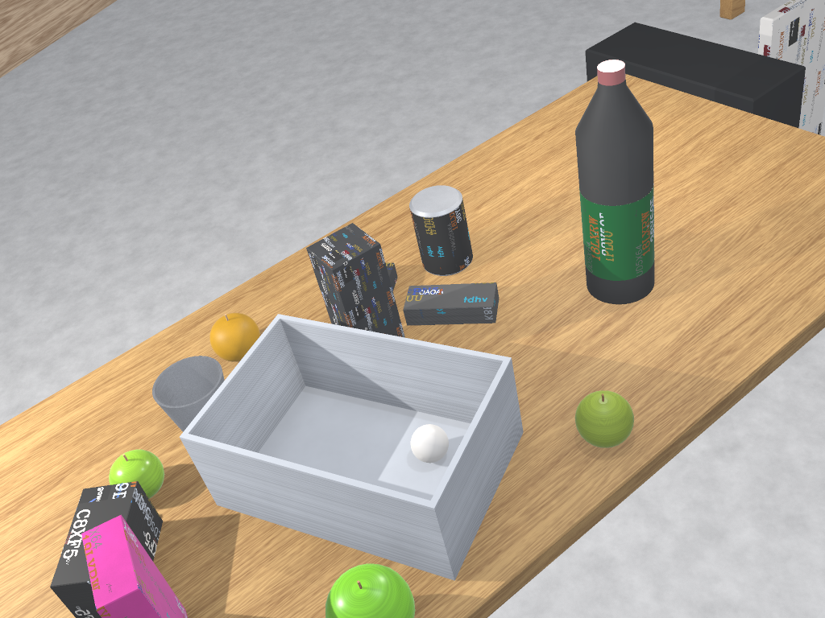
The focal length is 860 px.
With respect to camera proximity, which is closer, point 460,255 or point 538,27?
point 460,255

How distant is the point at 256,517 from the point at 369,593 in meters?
0.231

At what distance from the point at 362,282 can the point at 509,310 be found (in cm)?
23.4

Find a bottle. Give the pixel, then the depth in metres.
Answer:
[616,190], 0.999 metres

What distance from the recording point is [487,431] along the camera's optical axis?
0.875 metres

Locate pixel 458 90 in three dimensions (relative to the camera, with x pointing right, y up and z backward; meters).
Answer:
(0.169, 0.797, -3.135)

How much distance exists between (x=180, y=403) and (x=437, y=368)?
345 mm

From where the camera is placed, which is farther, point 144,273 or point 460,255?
point 144,273

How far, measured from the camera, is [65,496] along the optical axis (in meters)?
1.041

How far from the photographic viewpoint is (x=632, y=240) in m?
1.047

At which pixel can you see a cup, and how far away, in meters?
[187, 388], 1.086 meters

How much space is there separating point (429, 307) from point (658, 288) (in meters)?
0.300

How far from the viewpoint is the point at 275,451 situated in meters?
1.027

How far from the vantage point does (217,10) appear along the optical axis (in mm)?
4270

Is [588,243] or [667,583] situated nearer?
[588,243]

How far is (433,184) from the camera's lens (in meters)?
1.414

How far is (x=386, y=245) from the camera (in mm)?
1308

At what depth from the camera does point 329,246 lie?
3.314 ft

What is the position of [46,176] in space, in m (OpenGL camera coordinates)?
(-1.378, 0.499, -3.237)
